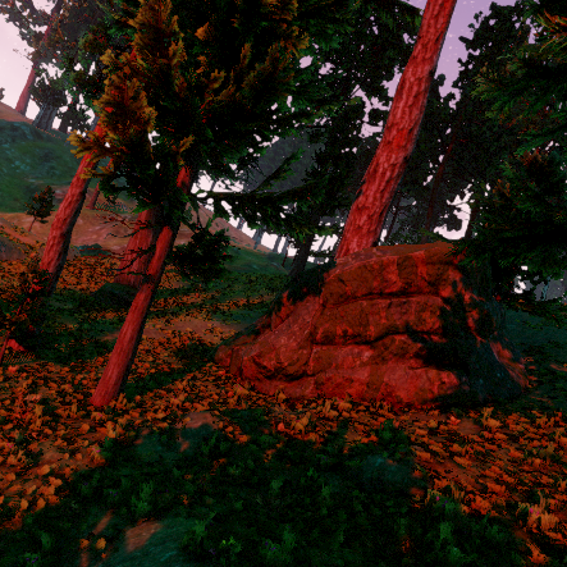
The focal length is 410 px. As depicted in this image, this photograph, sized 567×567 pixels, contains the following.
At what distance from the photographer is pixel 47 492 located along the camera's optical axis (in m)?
7.44

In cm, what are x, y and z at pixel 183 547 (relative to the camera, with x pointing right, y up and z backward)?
(-118, -314, -490)

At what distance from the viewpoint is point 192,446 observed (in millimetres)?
9393

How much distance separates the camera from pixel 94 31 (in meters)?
18.9

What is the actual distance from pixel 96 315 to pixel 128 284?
4475 mm

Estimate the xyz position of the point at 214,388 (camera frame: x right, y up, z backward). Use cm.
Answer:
(-231, -358, -1401)

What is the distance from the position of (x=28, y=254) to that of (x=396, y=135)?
23.6 meters

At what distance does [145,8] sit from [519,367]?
14.6 metres

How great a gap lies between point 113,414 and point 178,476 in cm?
418

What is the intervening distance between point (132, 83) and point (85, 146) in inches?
74.9

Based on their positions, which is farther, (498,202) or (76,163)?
(76,163)

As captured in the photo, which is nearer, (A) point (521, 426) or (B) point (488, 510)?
(B) point (488, 510)

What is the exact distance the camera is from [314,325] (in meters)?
13.4

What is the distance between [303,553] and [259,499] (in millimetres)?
2041

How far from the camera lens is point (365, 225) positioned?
1579 cm

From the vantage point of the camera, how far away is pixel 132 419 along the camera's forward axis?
36.0ft

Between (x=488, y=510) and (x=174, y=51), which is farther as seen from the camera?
(x=174, y=51)

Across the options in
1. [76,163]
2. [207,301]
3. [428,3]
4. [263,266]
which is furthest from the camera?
[76,163]

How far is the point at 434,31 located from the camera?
15768mm

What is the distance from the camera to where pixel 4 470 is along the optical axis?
8137mm

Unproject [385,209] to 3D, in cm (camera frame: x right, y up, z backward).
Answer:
(409, 292, -1606)

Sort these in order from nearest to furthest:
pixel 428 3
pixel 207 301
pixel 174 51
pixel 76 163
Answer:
pixel 174 51 < pixel 428 3 < pixel 207 301 < pixel 76 163

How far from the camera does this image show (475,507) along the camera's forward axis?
251 inches
